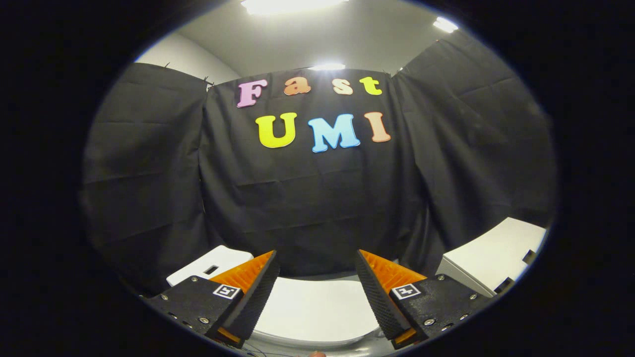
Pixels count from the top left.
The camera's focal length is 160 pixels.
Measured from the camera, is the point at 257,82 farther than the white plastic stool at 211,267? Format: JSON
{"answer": true}

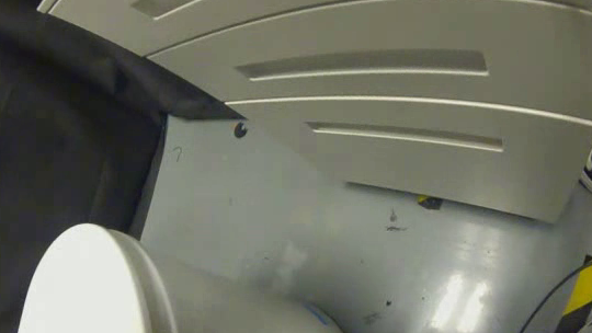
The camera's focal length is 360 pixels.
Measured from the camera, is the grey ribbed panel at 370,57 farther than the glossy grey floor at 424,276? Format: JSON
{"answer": false}

